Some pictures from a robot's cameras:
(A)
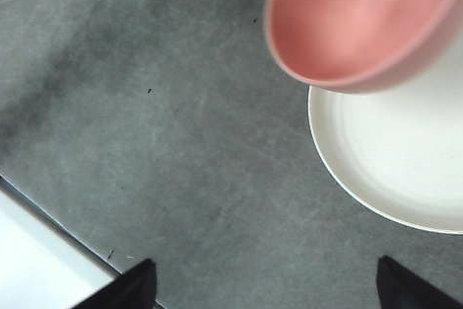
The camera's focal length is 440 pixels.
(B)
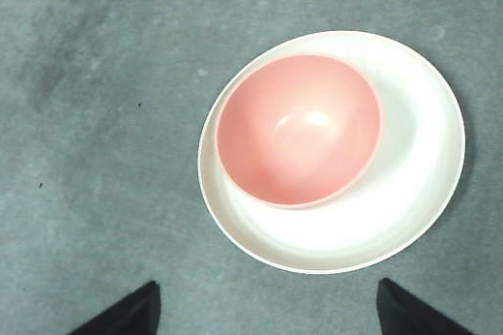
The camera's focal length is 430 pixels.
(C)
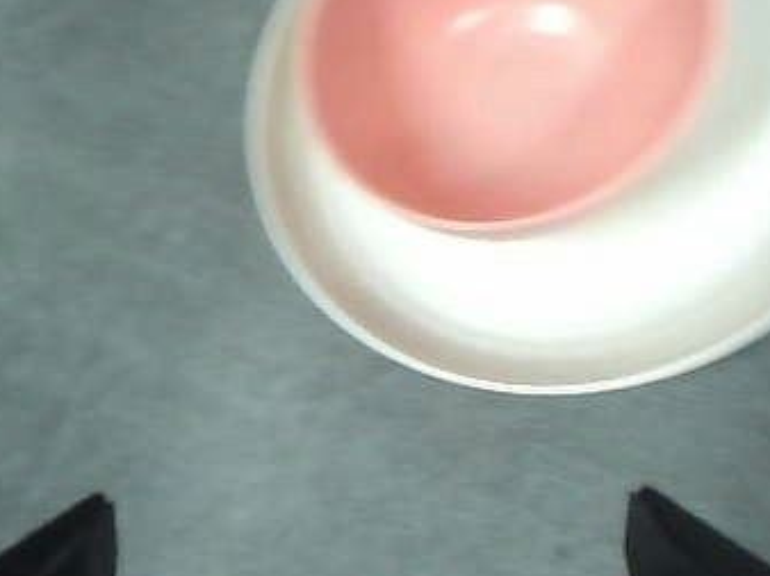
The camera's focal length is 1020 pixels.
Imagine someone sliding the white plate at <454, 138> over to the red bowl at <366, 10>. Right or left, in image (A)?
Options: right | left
left
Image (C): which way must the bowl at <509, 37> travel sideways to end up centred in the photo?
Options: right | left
left
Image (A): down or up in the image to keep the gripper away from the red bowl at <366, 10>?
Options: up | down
down
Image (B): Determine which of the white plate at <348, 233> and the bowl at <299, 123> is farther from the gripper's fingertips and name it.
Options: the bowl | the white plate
the bowl
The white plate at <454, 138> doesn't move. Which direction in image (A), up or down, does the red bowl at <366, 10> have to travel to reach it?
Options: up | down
down
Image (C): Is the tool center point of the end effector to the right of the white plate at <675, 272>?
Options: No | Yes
No
